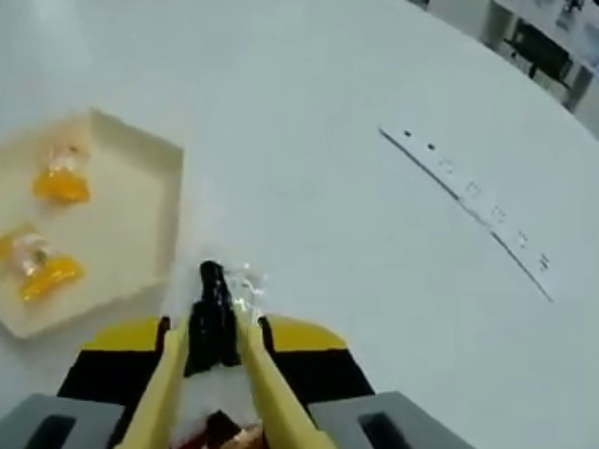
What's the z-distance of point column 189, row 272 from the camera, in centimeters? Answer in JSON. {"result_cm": 24.4}
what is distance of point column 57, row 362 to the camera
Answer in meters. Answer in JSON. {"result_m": 0.177}
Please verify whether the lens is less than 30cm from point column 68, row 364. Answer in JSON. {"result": true}
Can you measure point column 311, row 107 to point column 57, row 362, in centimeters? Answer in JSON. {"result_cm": 36.6}
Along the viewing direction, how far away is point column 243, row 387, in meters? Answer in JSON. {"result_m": 0.207}
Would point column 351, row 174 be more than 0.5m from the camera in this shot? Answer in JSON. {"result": false}
